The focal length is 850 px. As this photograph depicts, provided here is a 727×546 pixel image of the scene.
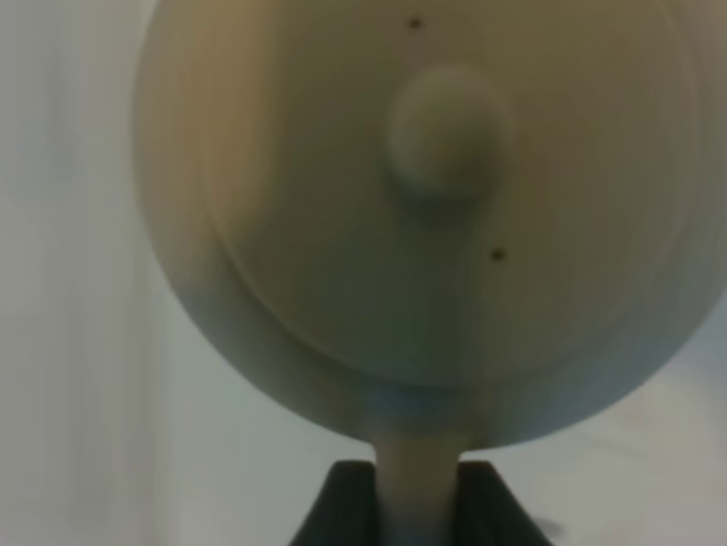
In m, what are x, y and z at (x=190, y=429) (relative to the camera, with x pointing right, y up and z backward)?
(-0.077, -0.070, -0.380)

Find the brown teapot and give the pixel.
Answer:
(445, 176)

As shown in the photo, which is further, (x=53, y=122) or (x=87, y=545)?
(x=87, y=545)

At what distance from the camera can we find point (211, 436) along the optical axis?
37.8cm

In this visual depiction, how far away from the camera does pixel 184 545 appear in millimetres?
417

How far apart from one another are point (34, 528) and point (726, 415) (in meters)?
0.324

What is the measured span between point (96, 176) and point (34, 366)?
9.6 centimetres

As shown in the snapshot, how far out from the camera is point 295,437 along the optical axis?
0.355 m

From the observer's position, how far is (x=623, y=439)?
318mm

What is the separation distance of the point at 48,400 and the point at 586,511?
9.23 inches

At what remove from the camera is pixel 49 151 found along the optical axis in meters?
0.328

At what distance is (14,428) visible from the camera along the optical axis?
1.281 feet

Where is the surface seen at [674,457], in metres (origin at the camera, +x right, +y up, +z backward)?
(0.112, -0.067, -0.308)

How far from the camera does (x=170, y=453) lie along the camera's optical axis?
0.391 m

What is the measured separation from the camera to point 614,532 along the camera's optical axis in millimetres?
337

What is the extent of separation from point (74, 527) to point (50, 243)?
156 mm

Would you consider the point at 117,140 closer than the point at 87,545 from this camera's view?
Yes
